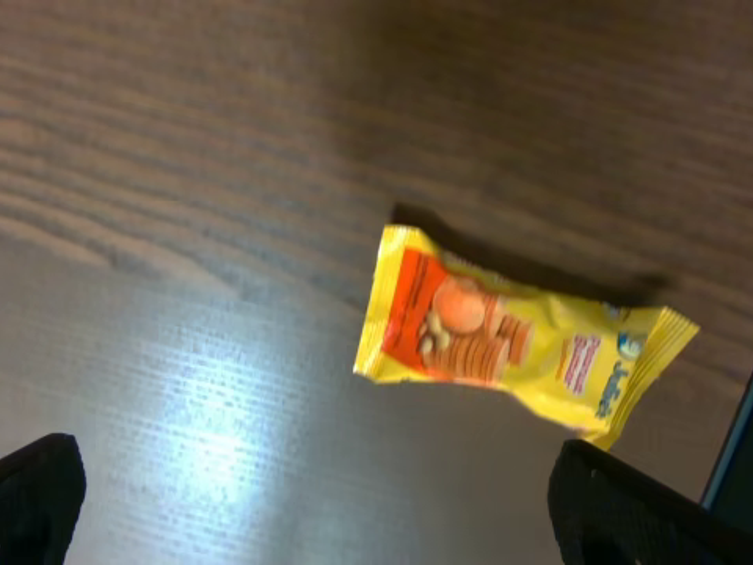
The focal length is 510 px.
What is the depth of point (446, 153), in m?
0.212
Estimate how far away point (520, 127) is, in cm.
20.9
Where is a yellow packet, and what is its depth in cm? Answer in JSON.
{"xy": [468, 328], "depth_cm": 19.5}
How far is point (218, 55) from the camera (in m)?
0.212
